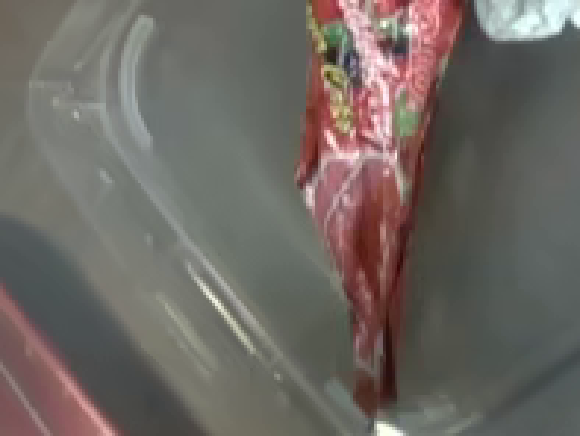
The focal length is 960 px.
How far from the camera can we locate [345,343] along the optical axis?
272 mm

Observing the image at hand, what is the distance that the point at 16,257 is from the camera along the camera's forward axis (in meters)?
0.331

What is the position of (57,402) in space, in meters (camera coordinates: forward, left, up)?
(0.317, 0.077, -0.062)

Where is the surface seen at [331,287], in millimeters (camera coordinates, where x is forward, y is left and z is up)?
(272, -12, -20)

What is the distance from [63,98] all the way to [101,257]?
0.052m

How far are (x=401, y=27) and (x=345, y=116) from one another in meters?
0.026

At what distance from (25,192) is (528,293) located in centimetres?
17.3

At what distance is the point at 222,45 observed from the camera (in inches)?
10.93

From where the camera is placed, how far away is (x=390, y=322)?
25.1 centimetres

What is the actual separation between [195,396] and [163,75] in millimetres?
100

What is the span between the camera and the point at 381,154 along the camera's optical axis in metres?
0.240

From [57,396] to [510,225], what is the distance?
163 millimetres

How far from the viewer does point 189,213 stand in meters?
0.291

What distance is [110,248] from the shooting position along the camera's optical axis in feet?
1.015

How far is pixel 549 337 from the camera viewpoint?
0.802 feet

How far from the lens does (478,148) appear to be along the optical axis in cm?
24.8

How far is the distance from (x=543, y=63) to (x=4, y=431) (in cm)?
15.4

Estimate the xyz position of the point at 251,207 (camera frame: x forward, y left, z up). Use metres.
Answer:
(0.281, 0.011, 0.003)
